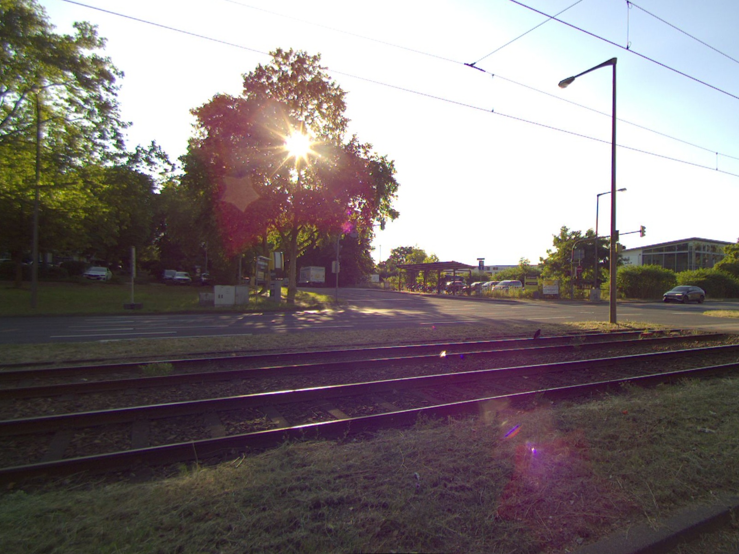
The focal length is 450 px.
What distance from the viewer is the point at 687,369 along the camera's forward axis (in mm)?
7602

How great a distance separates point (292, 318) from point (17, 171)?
72.2 feet

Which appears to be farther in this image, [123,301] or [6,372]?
[123,301]

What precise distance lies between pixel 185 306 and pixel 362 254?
5336 centimetres

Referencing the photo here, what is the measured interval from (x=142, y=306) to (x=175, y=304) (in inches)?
71.1

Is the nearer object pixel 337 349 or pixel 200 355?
pixel 200 355

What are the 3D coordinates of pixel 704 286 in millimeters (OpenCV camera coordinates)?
(41975, 1102, 54220)

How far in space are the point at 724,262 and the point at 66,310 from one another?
74.5 metres

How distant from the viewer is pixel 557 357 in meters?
9.15

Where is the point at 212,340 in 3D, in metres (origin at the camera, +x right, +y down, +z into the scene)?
(-3.42, 1.35, 10.22)

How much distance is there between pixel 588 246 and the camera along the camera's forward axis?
143ft

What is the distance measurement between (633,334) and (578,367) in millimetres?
6881

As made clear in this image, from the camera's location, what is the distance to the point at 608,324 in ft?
50.6

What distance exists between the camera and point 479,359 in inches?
349

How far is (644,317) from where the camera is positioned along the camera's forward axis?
1933 cm

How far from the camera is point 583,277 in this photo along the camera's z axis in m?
55.0

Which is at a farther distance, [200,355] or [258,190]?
[258,190]

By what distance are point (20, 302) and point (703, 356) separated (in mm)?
28914

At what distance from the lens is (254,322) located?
16.8 meters

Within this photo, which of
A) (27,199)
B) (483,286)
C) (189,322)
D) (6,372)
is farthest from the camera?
(483,286)

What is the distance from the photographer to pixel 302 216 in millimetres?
38783

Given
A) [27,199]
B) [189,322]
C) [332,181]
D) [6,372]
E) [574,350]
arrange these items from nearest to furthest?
[6,372] < [574,350] < [189,322] < [27,199] < [332,181]

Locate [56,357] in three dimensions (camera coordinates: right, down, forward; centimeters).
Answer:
(-558, 138, 855)
